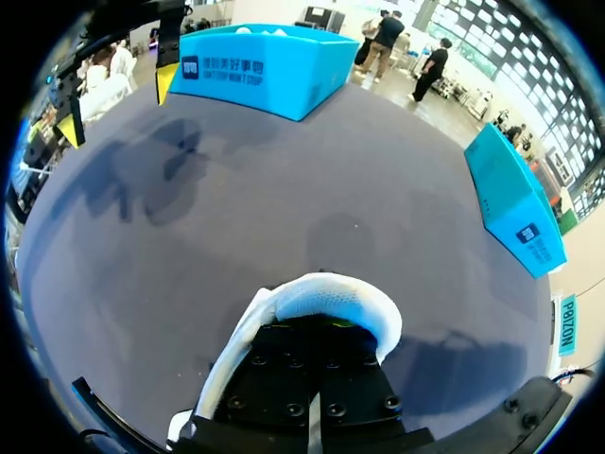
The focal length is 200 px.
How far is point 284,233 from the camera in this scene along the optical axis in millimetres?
196

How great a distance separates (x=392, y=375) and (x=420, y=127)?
0.53 metres

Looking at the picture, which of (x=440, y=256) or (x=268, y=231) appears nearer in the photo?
(x=268, y=231)

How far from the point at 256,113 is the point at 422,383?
0.45 metres

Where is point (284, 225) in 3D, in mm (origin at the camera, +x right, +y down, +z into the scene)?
(-32, -7, 200)

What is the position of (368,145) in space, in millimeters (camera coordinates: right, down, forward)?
(87, -146, 302)

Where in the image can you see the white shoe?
[322,294]

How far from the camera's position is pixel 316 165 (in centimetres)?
24.9

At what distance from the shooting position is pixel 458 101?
435.8cm

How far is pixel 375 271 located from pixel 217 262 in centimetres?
15.7

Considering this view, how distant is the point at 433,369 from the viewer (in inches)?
6.20

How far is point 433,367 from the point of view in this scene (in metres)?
0.16

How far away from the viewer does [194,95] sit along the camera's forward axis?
0.932 feet

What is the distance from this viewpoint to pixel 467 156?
418 millimetres

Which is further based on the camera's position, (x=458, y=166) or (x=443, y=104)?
(x=443, y=104)

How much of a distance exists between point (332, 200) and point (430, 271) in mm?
151

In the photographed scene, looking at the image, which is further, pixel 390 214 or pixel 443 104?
pixel 443 104

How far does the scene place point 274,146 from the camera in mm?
251
